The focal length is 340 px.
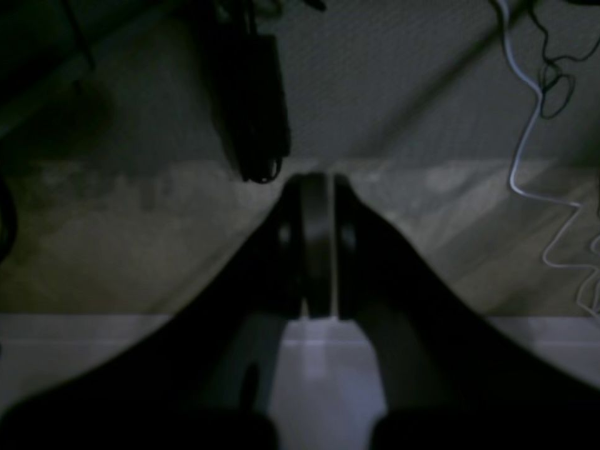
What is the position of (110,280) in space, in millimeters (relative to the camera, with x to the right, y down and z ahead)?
(-538, 161, 1029)

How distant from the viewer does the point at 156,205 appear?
0.853m

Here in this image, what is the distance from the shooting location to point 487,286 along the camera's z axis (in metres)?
0.981

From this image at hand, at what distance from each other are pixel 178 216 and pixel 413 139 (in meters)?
0.585

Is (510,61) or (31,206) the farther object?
(31,206)

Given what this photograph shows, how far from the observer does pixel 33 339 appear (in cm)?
112.9

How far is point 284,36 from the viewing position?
58.2 cm

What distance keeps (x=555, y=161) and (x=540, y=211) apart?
144mm

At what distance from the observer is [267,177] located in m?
0.763

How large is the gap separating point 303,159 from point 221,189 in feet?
0.702

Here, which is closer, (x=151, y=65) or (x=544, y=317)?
(x=151, y=65)

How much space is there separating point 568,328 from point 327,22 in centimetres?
118.9

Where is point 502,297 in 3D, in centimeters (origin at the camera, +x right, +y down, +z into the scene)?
(63.3, 22.5, 101.4)

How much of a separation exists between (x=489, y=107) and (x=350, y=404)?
2.769ft

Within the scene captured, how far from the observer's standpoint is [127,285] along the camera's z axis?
104.3 cm

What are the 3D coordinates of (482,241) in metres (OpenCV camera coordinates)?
(0.483, 0.044, 0.867)

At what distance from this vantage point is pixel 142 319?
3.750ft

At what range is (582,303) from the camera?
1.026 meters

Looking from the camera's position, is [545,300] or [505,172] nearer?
[505,172]

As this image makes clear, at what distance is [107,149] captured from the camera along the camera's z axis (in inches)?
29.67

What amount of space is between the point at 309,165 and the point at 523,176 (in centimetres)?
48.7
